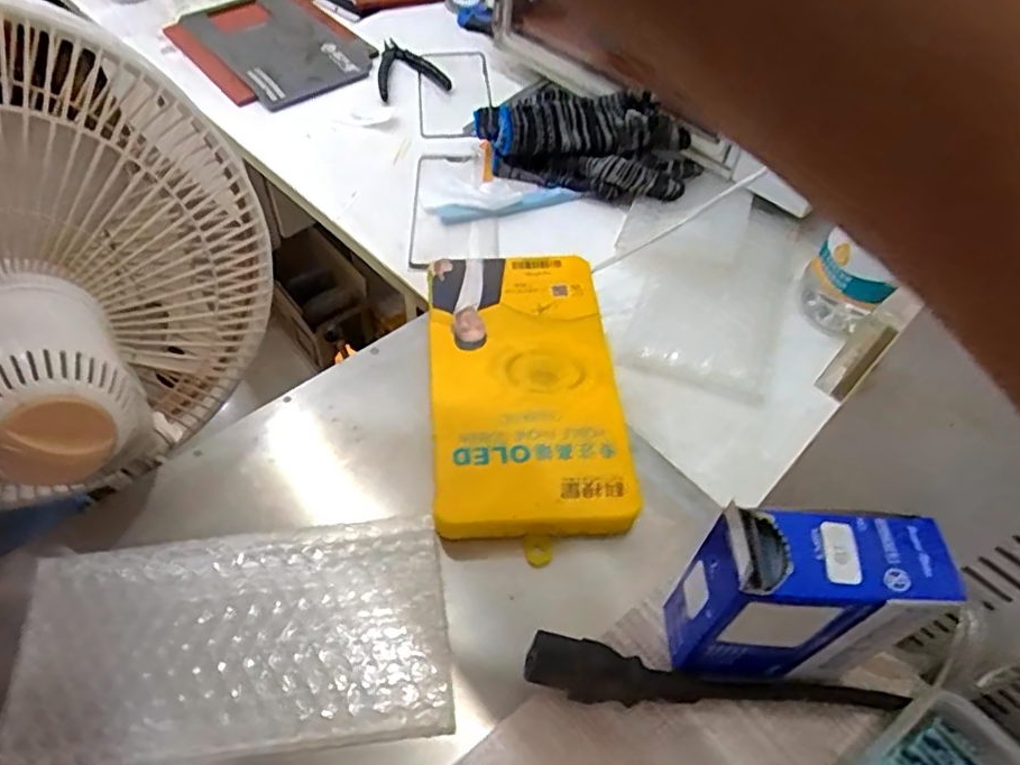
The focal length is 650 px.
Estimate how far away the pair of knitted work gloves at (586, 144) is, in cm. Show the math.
Edges: (473, 129), (688, 148)
Actual span across the line of sight ≈ 19.2 cm
Span in pixels = √((688 − 473)² + (148 − 129)²) = 216 px
Distance from the camera = focal length × actual span ÷ span in pixels = 650 × 19.2 ÷ 216 = 57.8 cm
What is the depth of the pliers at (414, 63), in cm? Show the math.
Edges: (377, 82), (452, 82)
Actual span across the line of sight ≈ 8.1 cm
Span in pixels = 452 − 377 = 75 px
Distance from the camera = focal length × actual span ÷ span in pixels = 650 × 8.1 ÷ 75 = 70.2 cm
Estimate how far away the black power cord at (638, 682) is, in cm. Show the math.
Edges: (530, 644), (899, 710)
Actual span across the line of sight ≈ 15.4 cm
Span in pixels = √((899 − 530)² + (710 − 644)²) = 375 px
Distance from the camera = focal length × actual span ÷ span in pixels = 650 × 15.4 ÷ 375 = 26.7 cm
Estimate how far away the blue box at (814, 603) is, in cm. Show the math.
Edges: (674, 586), (965, 603)
Actual span across the line of sight ≈ 11.1 cm
Span in pixels = √((965 − 674)² + (603 − 586)²) = 291 px
Distance from the camera = focal length × actual span ÷ span in pixels = 650 × 11.1 ÷ 291 = 24.8 cm
